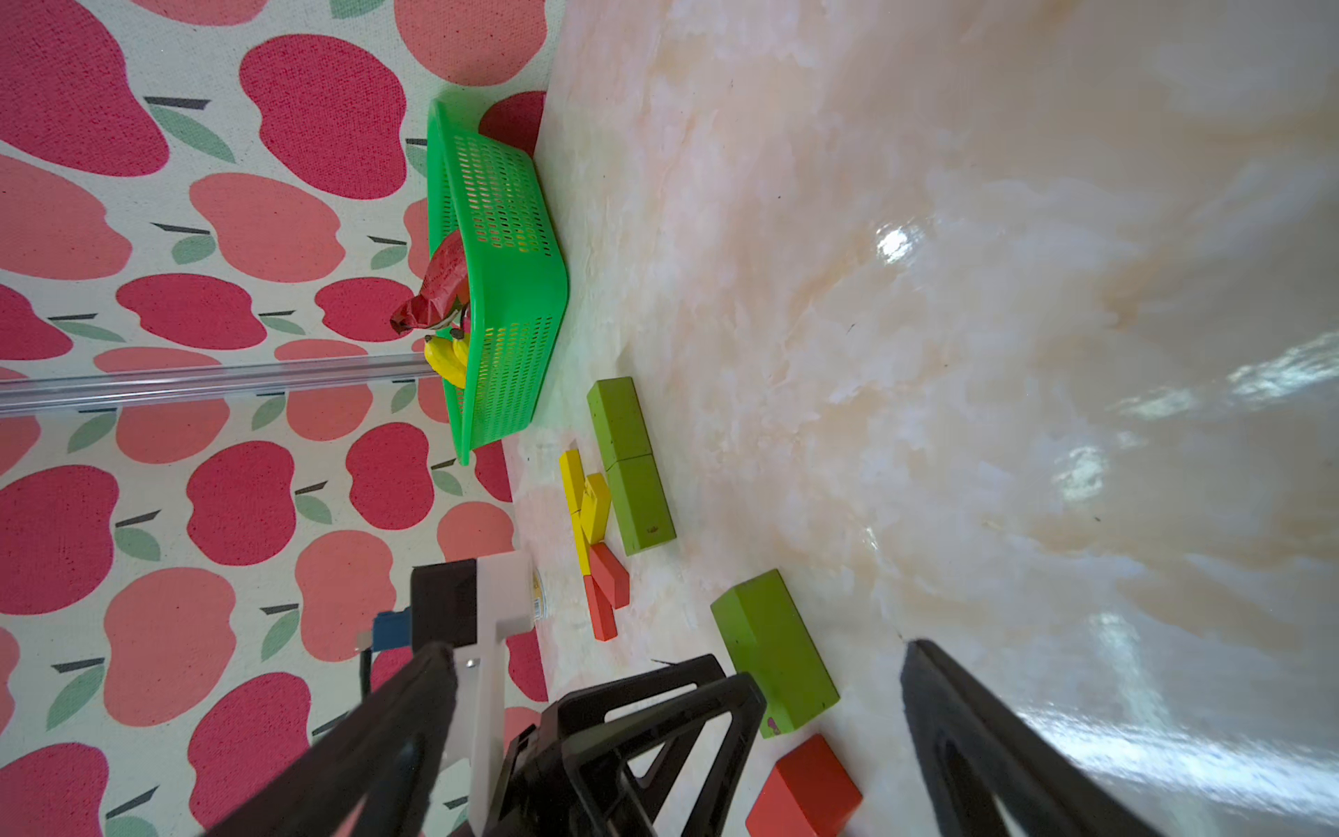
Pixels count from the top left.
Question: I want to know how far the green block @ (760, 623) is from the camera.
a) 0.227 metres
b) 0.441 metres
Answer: a

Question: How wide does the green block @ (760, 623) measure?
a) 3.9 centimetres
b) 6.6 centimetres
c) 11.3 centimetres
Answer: a

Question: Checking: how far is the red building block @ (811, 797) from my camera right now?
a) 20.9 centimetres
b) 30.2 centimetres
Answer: a

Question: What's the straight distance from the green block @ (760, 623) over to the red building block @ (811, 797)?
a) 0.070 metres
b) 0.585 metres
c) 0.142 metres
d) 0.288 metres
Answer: a

